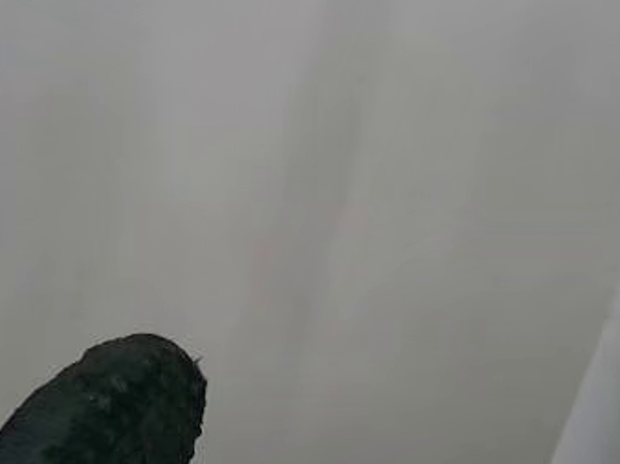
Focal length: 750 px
What is the direct line distance between point [287, 397] and the white wall seen at [243, 127]? Use mm. Roughly is fine.
146
What is the direct line distance between point [43, 209] and point [400, 433]? Use mm. Roughly is fine.
232
What is the direct line distance between point [367, 21] and point [602, 98]? Use mm. Roughly is fine.
118
What is the direct line distance between point [538, 110] and point [156, 200]? Use mm. Roughly is fine.
204
Give me the range from the camera to the white wall seen at [243, 127]. Use mm. Roughly is fine.
396
Compare the depth of point [287, 397] and point [602, 98]; which is closer to the camera?
point [602, 98]
How far is point [43, 209] from where the picture was taken? Use mm. Roughly is fine.
430
Give the depth of point [400, 433] relative to the camera. Use mm. Roughly is fine.
395
